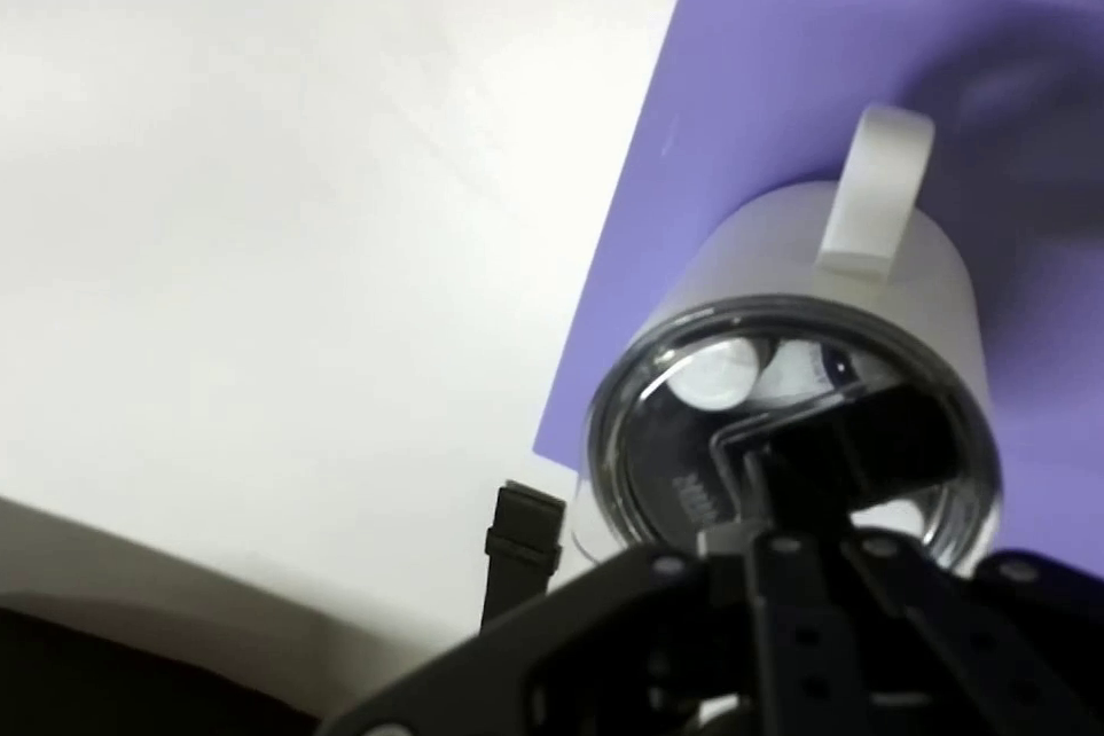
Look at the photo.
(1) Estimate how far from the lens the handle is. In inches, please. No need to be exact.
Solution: 6
